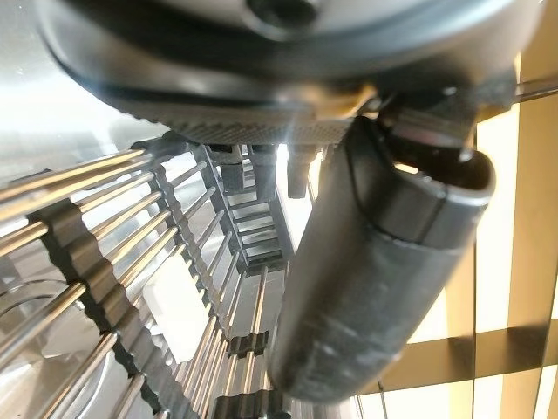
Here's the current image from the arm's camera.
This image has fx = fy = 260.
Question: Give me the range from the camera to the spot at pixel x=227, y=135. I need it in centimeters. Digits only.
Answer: 7.6

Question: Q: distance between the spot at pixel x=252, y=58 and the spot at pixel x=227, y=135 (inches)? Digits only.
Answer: 1.3

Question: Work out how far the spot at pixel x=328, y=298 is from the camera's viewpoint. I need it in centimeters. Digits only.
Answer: 6.1

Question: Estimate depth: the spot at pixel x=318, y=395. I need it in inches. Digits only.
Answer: 3.1

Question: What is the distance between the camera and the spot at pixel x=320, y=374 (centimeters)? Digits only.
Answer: 7.4

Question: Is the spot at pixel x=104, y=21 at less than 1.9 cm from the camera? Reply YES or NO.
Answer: NO.

